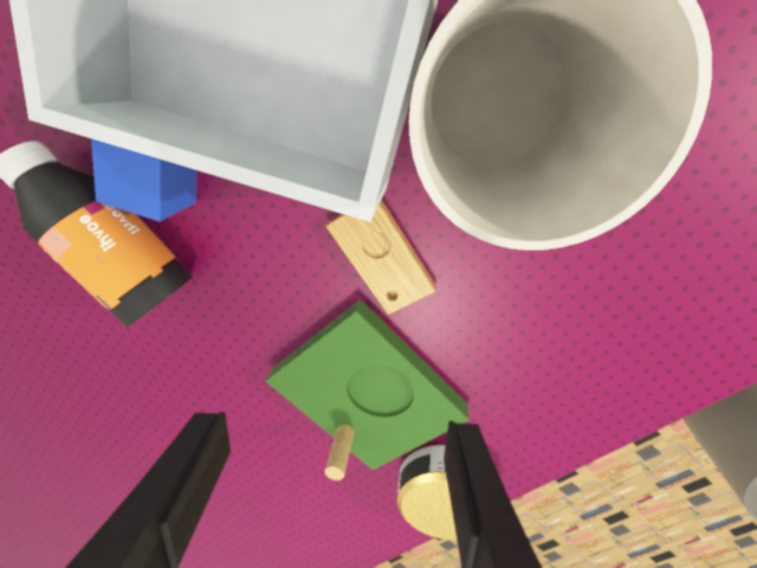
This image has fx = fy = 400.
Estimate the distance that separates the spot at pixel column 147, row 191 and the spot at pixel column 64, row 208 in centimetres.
5.1 centimetres
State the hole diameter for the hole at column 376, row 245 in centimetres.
1.9 centimetres
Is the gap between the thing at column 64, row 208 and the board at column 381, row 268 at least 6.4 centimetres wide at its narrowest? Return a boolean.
true
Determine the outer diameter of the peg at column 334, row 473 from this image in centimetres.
1.4 centimetres
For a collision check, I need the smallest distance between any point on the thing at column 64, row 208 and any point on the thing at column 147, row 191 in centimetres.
0.5 centimetres
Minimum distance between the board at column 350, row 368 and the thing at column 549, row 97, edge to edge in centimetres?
11.4 centimetres
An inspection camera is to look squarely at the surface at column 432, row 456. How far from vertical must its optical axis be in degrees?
90 deg
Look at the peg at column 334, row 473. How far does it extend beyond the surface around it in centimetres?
4.0 centimetres
